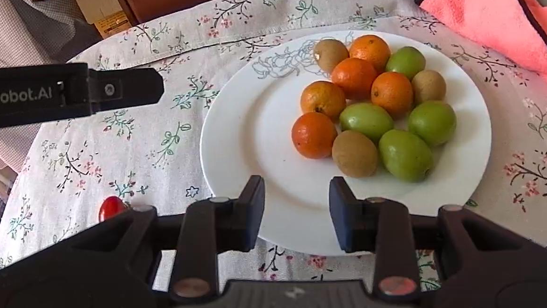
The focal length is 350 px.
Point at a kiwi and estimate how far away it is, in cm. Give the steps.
Location: (354, 154)
Opposite edges: (331, 153), (377, 153)
Size in pixels = 377 - 331 = 46 px
True size ≈ 2.8 cm
Distance from the camera = focal length × true size / size in pixels = 350 × 2.8 / 46 = 21.3 cm
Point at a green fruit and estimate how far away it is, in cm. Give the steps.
Location: (407, 156)
Opposite edges: (392, 173), (417, 136)
Size in pixels = √((417 - 392)² + (173 - 136)²) = 45 px
True size ≈ 2.6 cm
Distance from the camera = focal length × true size / size in pixels = 350 × 2.6 / 45 = 20.2 cm
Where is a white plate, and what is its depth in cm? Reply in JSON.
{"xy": [250, 119], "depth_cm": 26.6}
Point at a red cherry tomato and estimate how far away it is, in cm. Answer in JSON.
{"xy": [114, 200], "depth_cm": 22.8}
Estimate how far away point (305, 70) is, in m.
0.297
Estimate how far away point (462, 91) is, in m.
0.239
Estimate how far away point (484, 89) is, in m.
0.252
